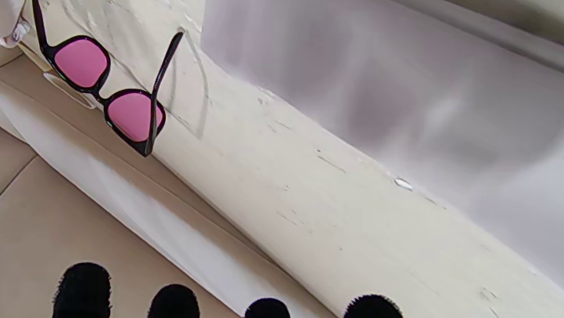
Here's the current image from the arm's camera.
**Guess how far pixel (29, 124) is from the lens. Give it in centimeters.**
54.7 centimeters

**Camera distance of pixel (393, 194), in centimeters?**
24.3 centimeters

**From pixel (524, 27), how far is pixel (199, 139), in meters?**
0.292 meters

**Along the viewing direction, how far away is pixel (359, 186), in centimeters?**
25.9 centimeters

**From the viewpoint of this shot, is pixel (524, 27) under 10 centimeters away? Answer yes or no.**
No

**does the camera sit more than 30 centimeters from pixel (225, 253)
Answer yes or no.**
Yes

